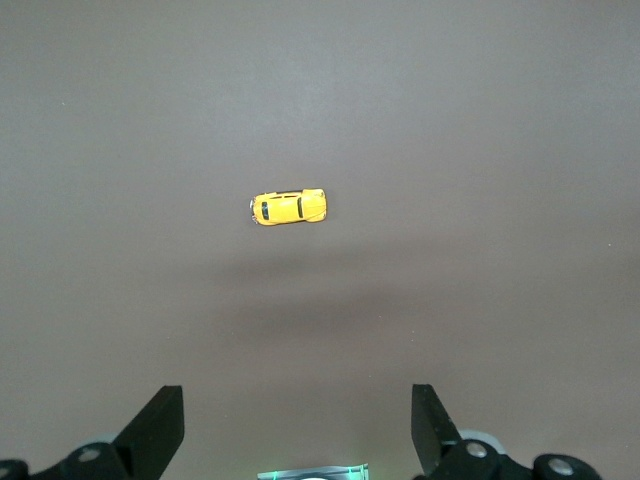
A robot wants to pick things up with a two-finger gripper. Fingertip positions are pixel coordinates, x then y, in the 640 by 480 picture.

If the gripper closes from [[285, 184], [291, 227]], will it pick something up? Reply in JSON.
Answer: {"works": true}

